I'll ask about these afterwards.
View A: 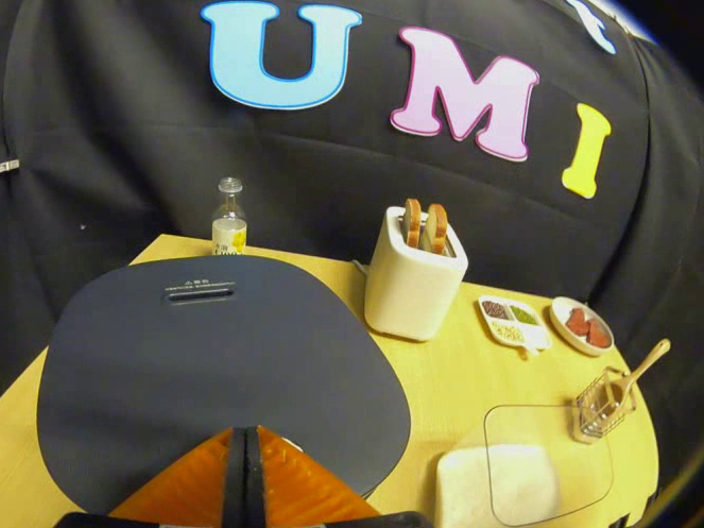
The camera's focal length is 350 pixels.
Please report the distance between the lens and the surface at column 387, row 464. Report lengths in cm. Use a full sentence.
Seen from the camera, the surface at column 387, row 464 lies at a depth of 15.0 cm.
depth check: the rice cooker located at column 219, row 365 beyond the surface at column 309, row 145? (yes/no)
No.
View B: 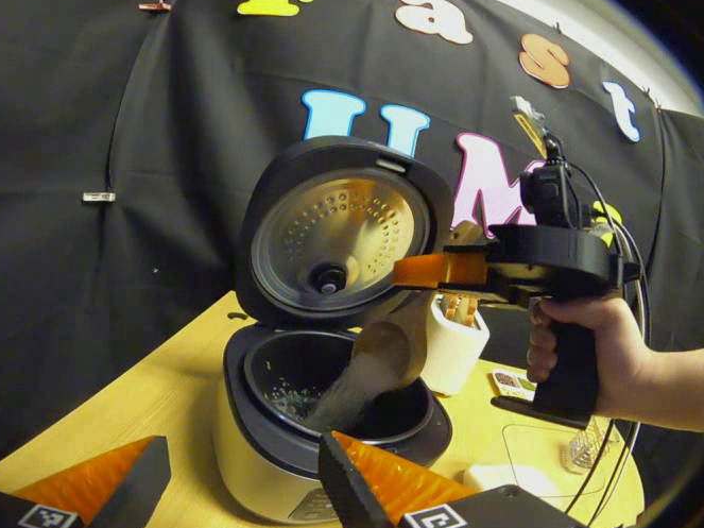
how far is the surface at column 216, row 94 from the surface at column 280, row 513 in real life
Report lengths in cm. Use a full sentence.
The estimated distance from the surface at column 216, row 94 to the surface at column 280, row 513 is 100.6 cm.
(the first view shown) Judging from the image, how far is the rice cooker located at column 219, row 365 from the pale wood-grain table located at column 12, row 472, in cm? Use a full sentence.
A straight line from the rice cooker located at column 219, row 365 to the pale wood-grain table located at column 12, row 472 would be 31.7 cm long.
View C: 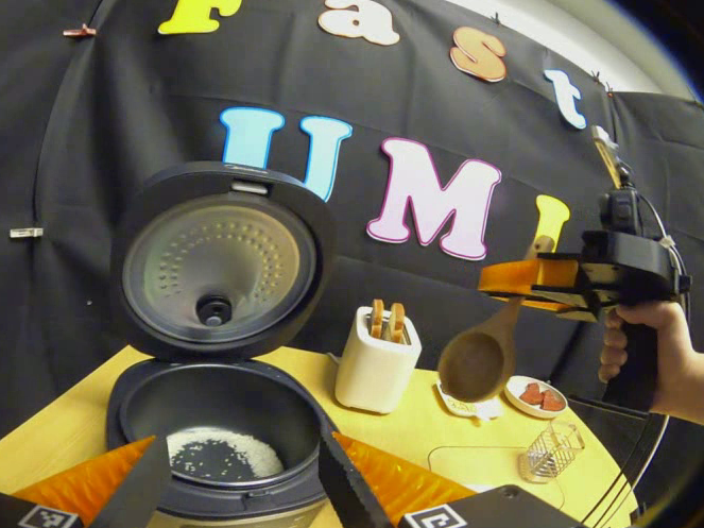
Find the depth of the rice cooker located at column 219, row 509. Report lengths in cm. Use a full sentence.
Relative to the camera, the rice cooker located at column 219, row 509 sits at a depth of 17.6 cm.
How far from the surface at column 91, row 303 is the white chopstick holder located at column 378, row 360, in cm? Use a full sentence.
The distance of the white chopstick holder located at column 378, row 360 from the surface at column 91, row 303 is about 80.3 cm.
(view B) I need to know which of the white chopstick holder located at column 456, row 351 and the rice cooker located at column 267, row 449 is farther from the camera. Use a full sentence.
Comparing the white chopstick holder located at column 456, row 351 with the rice cooker located at column 267, row 449, the object at greater depth is the white chopstick holder.
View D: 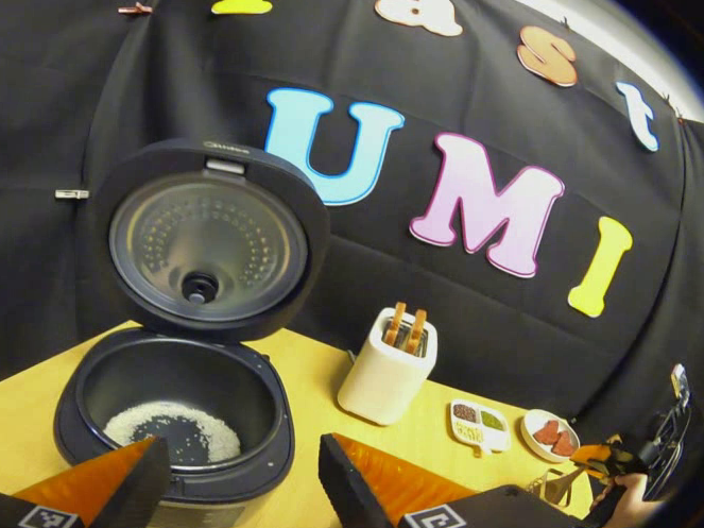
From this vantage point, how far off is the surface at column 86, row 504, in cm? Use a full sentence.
The z-distance from the camera to the surface at column 86, row 504 is 5.3 cm.
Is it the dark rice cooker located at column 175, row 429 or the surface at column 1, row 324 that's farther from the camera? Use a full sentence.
As for the dark rice cooker located at column 175, row 429 and the surface at column 1, row 324, the farther away is the surface at column 1, row 324.
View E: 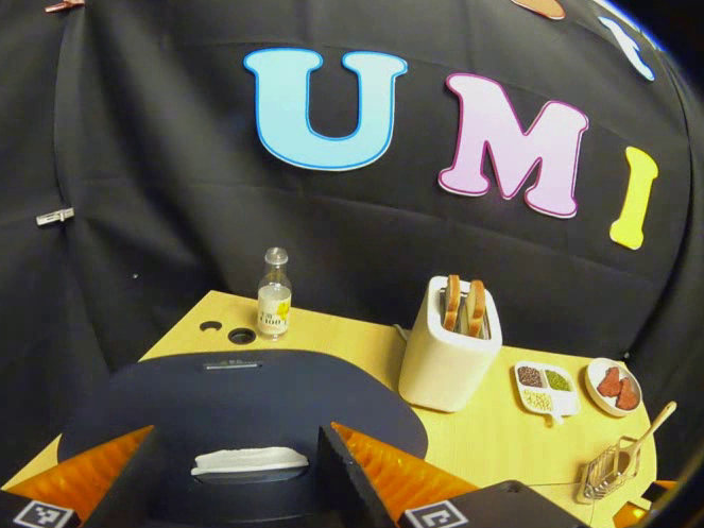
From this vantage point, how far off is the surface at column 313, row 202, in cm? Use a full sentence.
The camera sees the surface at column 313, row 202 at a depth of 70.7 cm.
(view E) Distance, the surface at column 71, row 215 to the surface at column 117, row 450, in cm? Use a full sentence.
The vector from the surface at column 71, row 215 to the surface at column 117, row 450 has a length of 85.0 cm.
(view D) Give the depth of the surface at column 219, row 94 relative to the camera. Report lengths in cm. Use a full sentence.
The surface at column 219, row 94 has a depth from the camera of 76.3 cm.
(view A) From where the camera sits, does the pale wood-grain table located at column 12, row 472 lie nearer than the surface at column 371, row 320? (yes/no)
Yes.
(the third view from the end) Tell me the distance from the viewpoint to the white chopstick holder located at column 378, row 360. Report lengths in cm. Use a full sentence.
From the look of it, the white chopstick holder located at column 378, row 360 is 58.8 cm from the camera.
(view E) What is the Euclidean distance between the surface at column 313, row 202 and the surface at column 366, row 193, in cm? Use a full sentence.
In the real scene, the surface at column 313, row 202 and the surface at column 366, row 193 are separated by 11.4 cm, point to point.
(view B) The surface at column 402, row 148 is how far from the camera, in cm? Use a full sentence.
The surface at column 402, row 148 has a depth from the camera of 84.2 cm.
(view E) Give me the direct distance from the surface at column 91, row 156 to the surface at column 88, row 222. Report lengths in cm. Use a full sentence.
The surface at column 91, row 156 and the surface at column 88, row 222 sit about 20.4 cm from each other.
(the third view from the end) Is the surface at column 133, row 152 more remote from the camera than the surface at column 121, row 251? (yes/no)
Yes.
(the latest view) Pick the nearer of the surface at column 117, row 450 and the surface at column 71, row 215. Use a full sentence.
In the depth comparison of the surface at column 117, row 450 and the surface at column 71, row 215, the closer one is the surface at column 117, row 450.
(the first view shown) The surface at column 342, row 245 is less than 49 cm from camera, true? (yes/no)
No.
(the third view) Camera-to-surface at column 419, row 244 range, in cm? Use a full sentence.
The depth at the surface at column 419, row 244 is 88.5 cm.
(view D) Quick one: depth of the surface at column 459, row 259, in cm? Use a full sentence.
The camera sees the surface at column 459, row 259 at a depth of 80.1 cm.
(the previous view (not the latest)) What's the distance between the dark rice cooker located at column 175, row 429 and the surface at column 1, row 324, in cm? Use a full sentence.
The vector from the dark rice cooker located at column 175, row 429 to the surface at column 1, row 324 has a length of 74.4 cm.
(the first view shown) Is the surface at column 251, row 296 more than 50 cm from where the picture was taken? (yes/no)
No.
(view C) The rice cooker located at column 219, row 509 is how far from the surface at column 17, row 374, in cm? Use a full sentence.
The distance of the surface at column 17, row 374 from the rice cooker located at column 219, row 509 is about 91.8 cm.
